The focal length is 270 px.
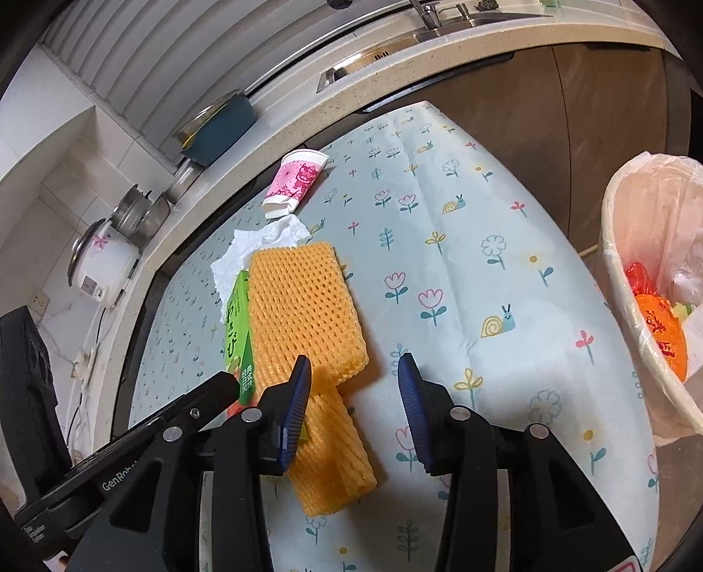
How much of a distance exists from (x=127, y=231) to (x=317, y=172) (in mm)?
886

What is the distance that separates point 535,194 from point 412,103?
37.0cm

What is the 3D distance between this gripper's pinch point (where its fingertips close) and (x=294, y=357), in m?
0.036

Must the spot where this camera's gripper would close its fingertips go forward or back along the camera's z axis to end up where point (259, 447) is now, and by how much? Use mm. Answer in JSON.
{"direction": "back", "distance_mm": 61}

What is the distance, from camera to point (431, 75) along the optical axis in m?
0.300

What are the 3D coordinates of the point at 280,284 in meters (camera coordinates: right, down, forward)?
(-0.049, -0.008, 0.180)

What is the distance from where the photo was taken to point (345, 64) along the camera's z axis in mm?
615

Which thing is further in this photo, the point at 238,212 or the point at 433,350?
the point at 238,212

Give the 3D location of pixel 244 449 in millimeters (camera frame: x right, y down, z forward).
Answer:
(-30, 41, 61)

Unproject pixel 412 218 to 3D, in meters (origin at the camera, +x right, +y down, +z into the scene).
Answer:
(0.045, -0.058, 0.197)

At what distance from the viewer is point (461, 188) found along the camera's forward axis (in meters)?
0.185

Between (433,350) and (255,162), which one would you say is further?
(255,162)

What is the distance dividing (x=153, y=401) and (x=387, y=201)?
42.8 centimetres

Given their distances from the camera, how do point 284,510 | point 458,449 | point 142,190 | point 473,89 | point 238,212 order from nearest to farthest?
point 458,449, point 284,510, point 473,89, point 238,212, point 142,190

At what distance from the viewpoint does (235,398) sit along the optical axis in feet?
0.440

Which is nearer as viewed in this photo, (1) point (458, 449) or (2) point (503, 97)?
(1) point (458, 449)

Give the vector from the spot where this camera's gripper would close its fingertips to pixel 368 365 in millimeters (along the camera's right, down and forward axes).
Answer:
(8, 4, 27)

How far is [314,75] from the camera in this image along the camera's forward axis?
26.77 inches

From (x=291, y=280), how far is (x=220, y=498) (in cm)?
15.0

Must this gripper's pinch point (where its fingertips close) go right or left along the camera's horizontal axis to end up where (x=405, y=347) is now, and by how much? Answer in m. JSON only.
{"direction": "right", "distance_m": 0.028}

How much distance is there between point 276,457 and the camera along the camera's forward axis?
6.6 cm

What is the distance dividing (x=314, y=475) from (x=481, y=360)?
4.01 inches

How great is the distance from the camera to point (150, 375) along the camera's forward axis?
371 mm

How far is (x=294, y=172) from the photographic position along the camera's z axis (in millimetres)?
300

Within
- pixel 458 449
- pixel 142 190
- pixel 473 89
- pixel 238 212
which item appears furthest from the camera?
pixel 142 190

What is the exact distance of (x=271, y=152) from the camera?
393mm

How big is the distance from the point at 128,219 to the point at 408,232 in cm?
103.5
